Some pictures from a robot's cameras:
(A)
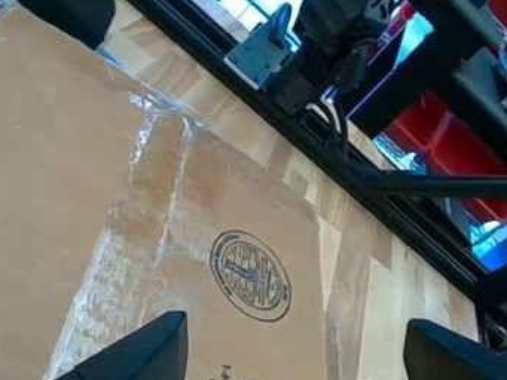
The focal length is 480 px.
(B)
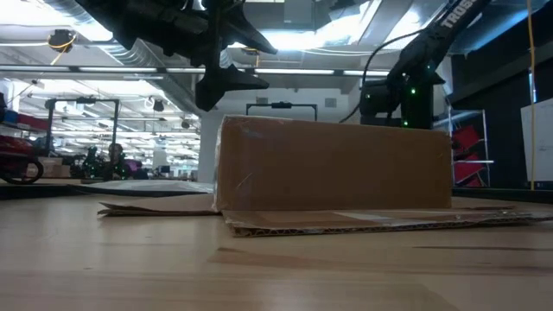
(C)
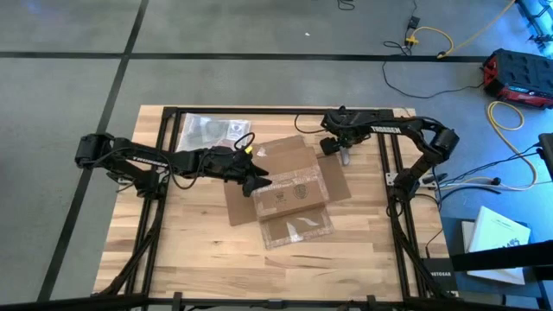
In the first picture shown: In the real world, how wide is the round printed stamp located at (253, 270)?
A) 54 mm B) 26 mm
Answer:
A
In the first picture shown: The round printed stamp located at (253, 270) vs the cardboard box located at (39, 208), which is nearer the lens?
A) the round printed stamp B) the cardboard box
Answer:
B
